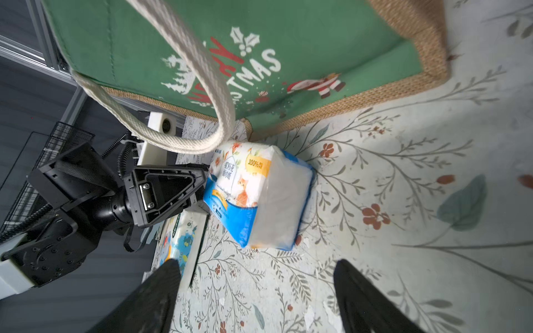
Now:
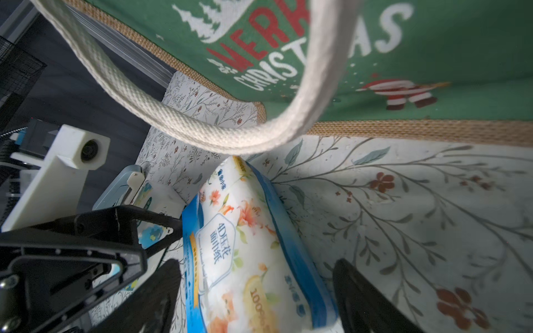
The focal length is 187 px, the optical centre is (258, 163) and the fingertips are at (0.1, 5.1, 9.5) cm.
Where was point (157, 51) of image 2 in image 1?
[163, 104]
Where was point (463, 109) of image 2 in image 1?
[361, 85]
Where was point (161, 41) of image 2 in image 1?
[162, 99]
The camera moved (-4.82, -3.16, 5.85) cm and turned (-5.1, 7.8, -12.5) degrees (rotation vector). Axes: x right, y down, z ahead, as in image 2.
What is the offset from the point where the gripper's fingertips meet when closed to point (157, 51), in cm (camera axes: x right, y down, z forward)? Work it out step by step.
Same point in image 1: (163, 104)
Lens distortion: small
With the camera's turn undone = (163, 104) rotated by (5.1, -7.8, 12.5) degrees = (143, 55)
Shift in x = 143 - 157 = -14 px
Pixels from centre = 143 - 258 = -115 px
Depth = (focal length · move right - pixels from centre · move ahead) / shift = (187 · (-4.82) - (-115) · 5.85) / (-14) = (-901.34 - (-672.75)) / (-14) = -228.59 / (-14) = 16.3 cm
Right of the camera ≈ -8.8 cm
Down from the camera ≈ -9.1 cm
Offset = (right, down, depth) - fingertips = (-8.8, -9.1, 16.3) - (0.1, 5.1, 9.5) = (-8.9, -14.2, 6.8) cm
If I closed now, would that point be between the fingertips? no
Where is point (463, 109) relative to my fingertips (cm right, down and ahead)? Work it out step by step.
Same point in image 1: (361, 85)
Lens distortion: small
With the camera's turn undone = (361, 85) rotated by (5.1, -7.8, 12.5) degrees = (348, 92)
Shift in x = 348 - 463 = -115 px
Pixels from centre = 348 - 258 = 90 px
Depth = (focal length · move right - pixels from centre · move ahead) / shift = (187 · (-4.82) - 90 · 5.85) / (-115) = (-901.34 - 526.5) / (-115) = -1427.84 / (-115) = 12.4 cm
Right of the camera ≈ 13.6 cm
Down from the camera ≈ -3.3 cm
Offset = (right, down, depth) - fingertips = (13.6, -3.3, 12.4) - (0.1, 5.1, 9.5) = (13.5, -8.4, 2.9) cm
If I closed now, would that point be between the fingertips? no
